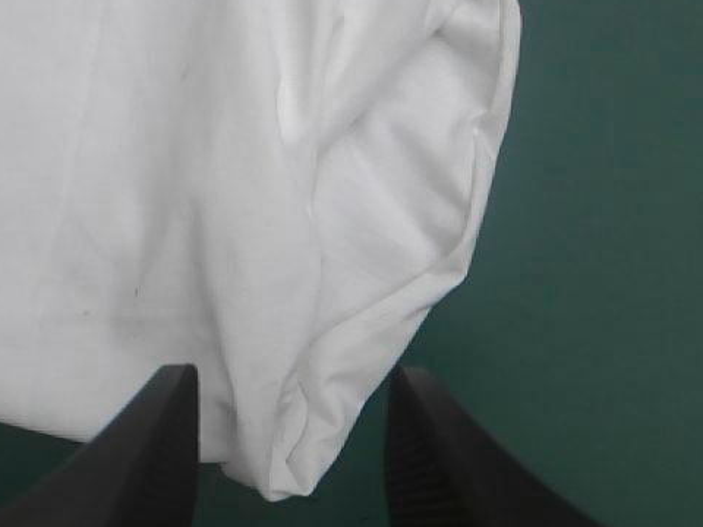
To face the white T-shirt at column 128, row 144 head-on, the hand should translate 6.1 centimetres left and 0.6 centimetres up.
The along-axis distance from the fingertips to the white T-shirt works out to 16.3 centimetres.
